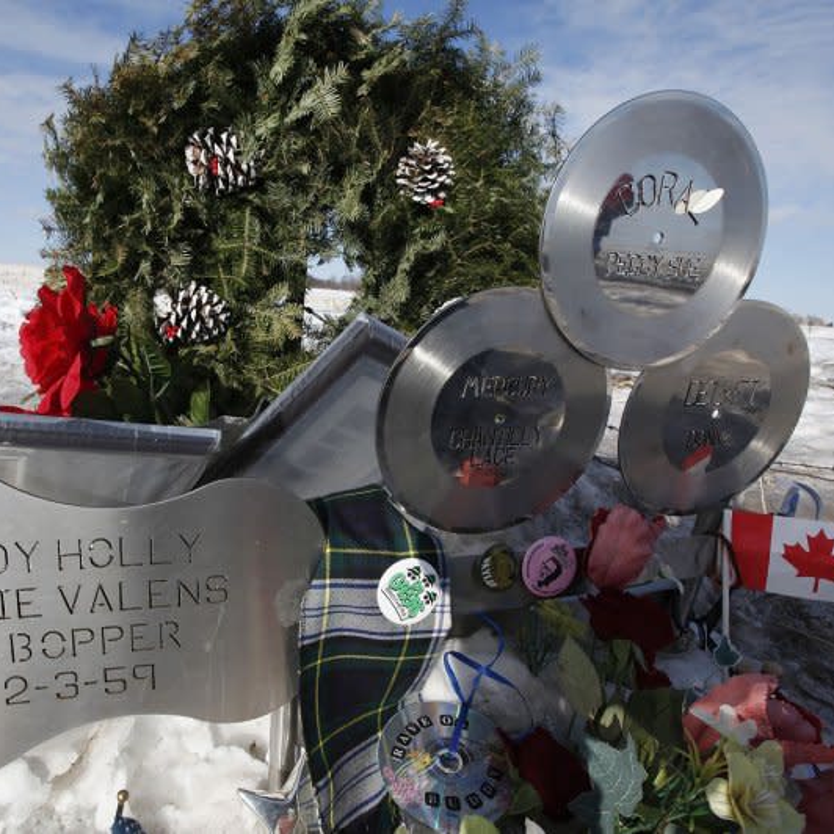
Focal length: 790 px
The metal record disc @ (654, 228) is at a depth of 76 centimetres.
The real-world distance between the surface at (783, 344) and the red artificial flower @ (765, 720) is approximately 47 centimetres.
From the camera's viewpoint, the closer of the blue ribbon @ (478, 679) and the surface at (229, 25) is the blue ribbon @ (478, 679).
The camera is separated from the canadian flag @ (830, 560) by 86 centimetres.
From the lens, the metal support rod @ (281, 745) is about 81 centimetres away.
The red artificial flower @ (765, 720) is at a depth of 62 centimetres.
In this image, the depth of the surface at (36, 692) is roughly 69 centimetres.
